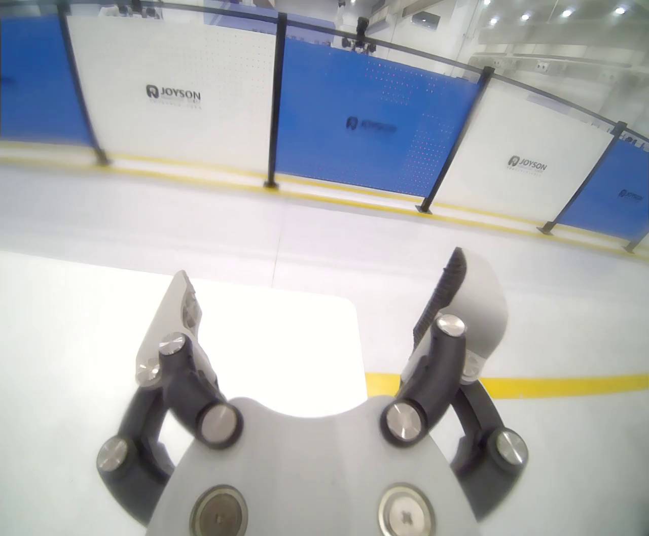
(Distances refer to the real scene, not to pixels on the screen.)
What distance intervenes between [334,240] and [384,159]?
0.894 m

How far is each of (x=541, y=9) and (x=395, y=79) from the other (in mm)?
1969

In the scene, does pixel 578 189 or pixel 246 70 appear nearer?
pixel 246 70

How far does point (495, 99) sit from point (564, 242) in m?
1.553

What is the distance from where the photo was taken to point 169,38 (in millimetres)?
1455

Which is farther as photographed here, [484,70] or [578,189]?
[578,189]

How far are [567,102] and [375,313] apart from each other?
233.8 centimetres

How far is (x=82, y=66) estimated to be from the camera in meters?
1.502

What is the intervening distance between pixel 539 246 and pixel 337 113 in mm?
2104

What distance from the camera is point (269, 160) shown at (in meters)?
1.983

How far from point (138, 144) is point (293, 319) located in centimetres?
225.4

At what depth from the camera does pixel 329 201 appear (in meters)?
2.025

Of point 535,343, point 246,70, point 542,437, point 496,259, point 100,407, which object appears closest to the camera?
point 100,407

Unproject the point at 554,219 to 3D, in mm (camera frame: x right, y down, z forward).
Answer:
(2488, -401, 2451)

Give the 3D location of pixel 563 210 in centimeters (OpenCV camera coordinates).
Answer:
(252.5, -48.2, 238.1)

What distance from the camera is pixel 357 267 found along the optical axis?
1514mm

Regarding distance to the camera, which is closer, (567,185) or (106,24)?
(106,24)

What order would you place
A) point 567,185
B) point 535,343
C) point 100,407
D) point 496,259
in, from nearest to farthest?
point 100,407 < point 535,343 < point 496,259 < point 567,185

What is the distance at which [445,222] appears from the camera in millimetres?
2099

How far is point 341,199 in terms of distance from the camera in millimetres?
2067

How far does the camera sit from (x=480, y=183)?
2.196m

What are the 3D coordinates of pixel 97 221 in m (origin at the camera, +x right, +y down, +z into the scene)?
(-1.371, -0.215, 1.426)

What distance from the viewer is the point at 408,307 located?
133.2cm
